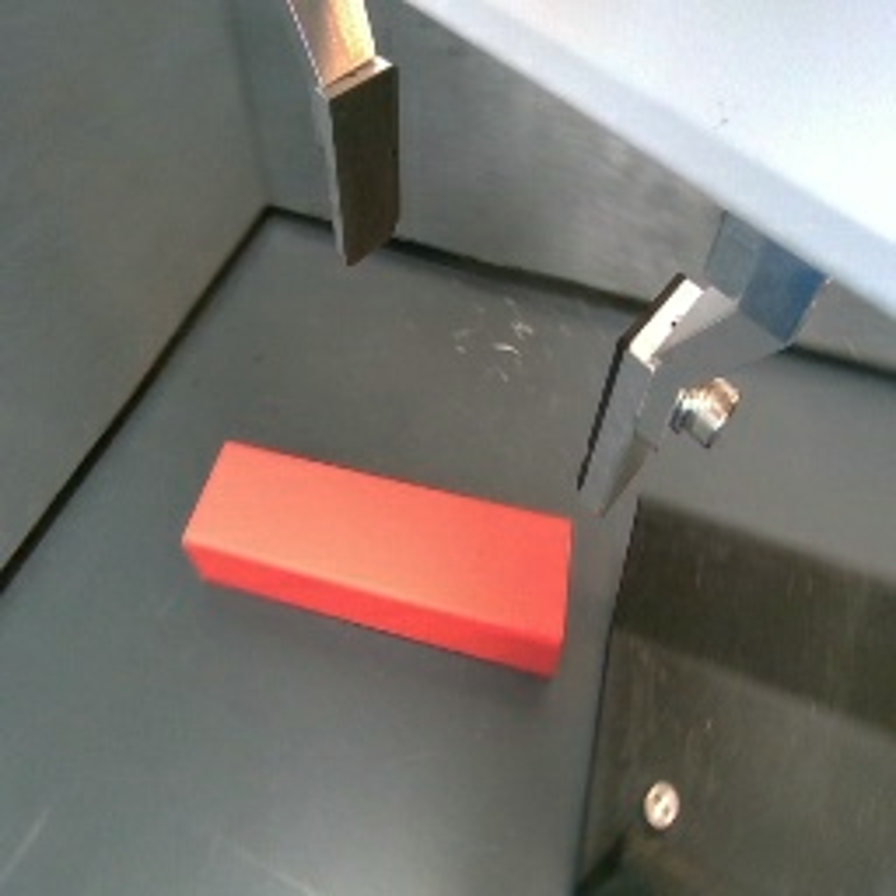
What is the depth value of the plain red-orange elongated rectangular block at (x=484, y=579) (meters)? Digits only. 0.205
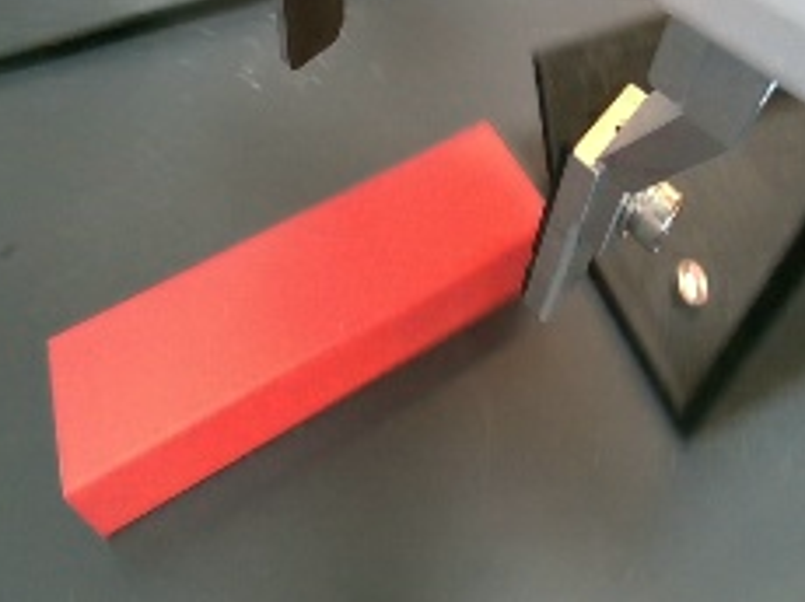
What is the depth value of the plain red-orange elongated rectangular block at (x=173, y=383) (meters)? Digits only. 0.150
